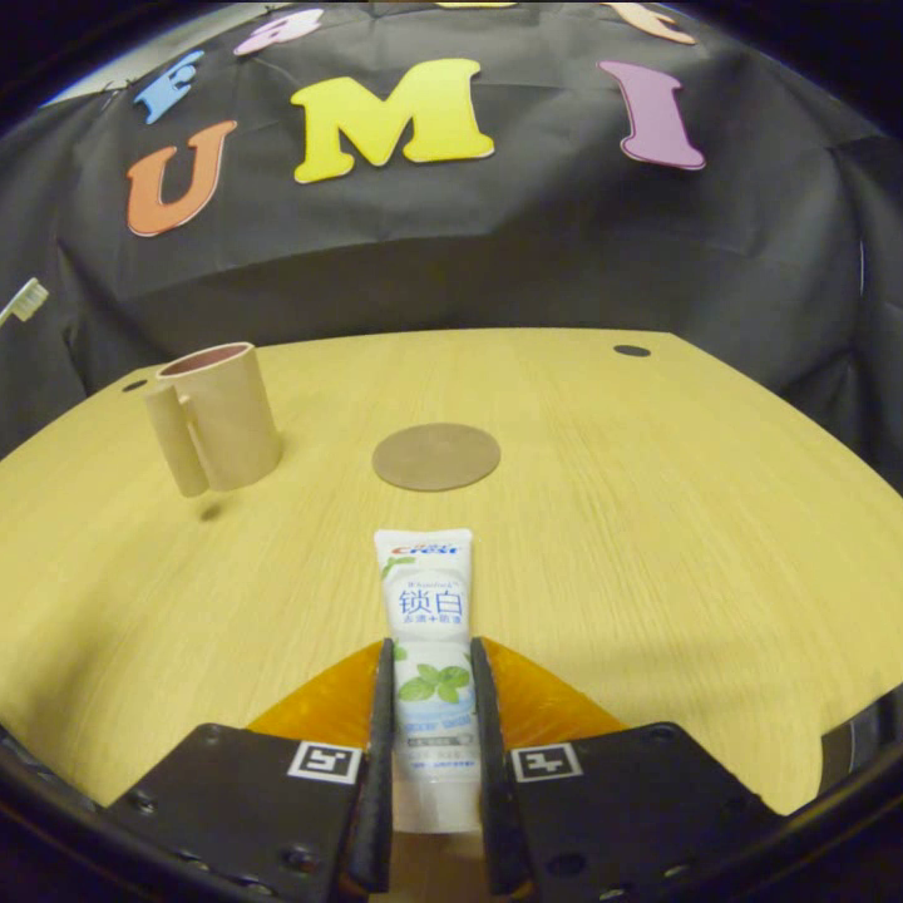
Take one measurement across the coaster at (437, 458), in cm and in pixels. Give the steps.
True span ≈ 8.8 cm
Edges: (373, 457), (501, 457)
Span in pixels = 501 - 373 = 128 px
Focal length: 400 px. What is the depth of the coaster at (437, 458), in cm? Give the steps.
Distance from the camera = focal length * true span / span in pixels = 400 * 8.8 / 128 = 27.5 cm
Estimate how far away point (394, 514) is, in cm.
22.4
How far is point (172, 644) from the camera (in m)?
0.14
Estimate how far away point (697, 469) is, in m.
0.24
